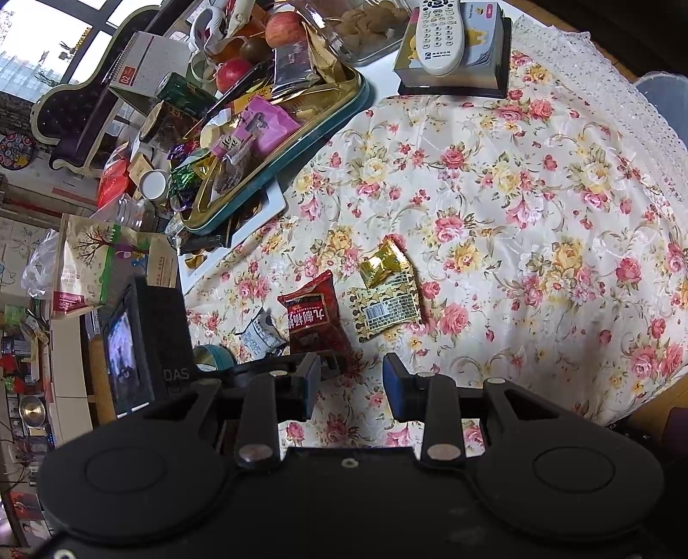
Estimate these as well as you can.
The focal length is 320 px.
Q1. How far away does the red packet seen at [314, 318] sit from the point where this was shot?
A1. 316 mm

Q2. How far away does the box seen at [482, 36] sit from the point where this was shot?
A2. 252 mm

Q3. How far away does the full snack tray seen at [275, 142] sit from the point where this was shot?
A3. 357 mm

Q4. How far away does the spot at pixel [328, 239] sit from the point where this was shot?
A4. 349 mm

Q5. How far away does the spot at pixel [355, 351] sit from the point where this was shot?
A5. 314 mm

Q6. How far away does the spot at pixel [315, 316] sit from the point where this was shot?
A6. 316 mm

